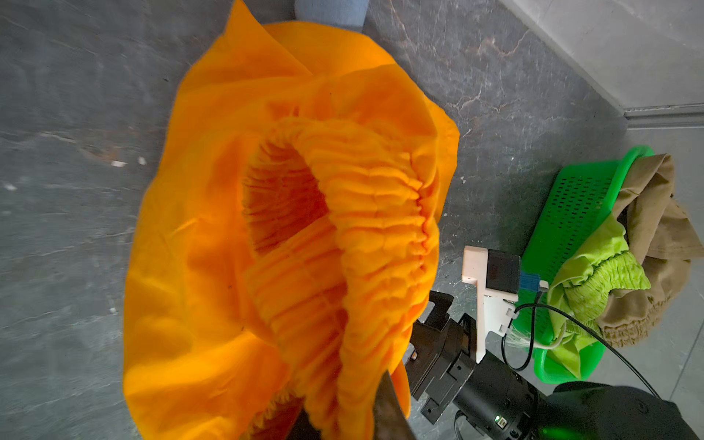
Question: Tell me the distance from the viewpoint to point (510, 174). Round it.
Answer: Roughly 40 cm.

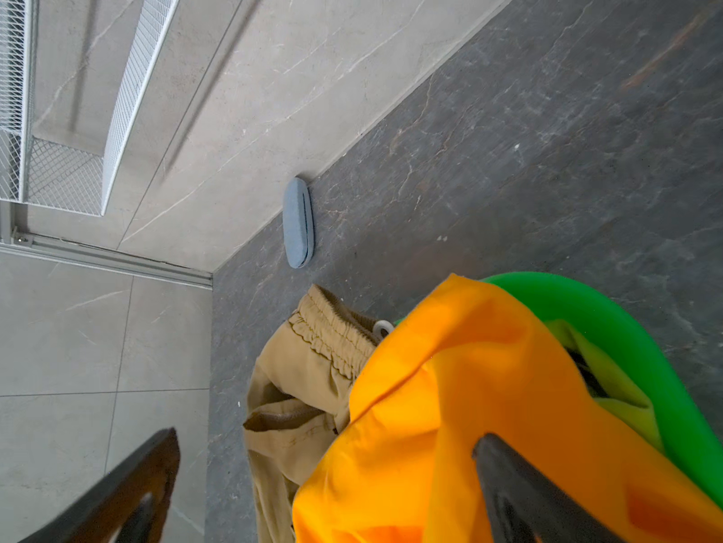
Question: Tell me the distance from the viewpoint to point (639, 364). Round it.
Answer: Roughly 17 cm.

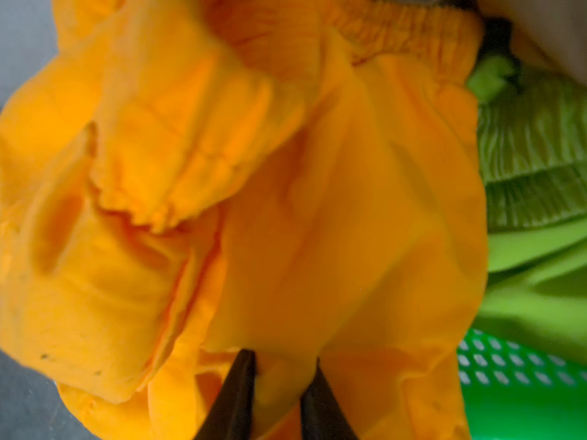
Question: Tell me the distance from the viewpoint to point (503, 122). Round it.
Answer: Roughly 12 cm.

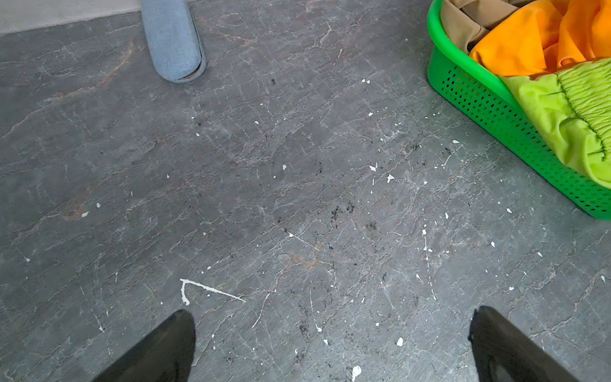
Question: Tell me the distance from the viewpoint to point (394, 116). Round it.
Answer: Roughly 38 cm.

